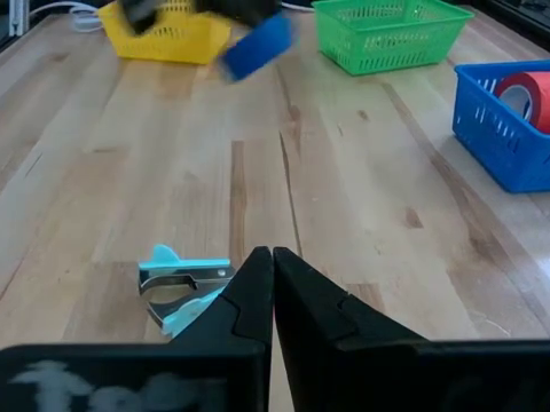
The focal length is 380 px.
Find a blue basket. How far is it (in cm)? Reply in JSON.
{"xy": [534, 160], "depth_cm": 24.4}
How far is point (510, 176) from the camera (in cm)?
26.6
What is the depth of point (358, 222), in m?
0.256
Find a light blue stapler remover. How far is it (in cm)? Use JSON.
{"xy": [205, 274], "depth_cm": 20.8}
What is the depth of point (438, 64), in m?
0.449
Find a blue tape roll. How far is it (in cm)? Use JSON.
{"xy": [259, 47], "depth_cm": 27.6}
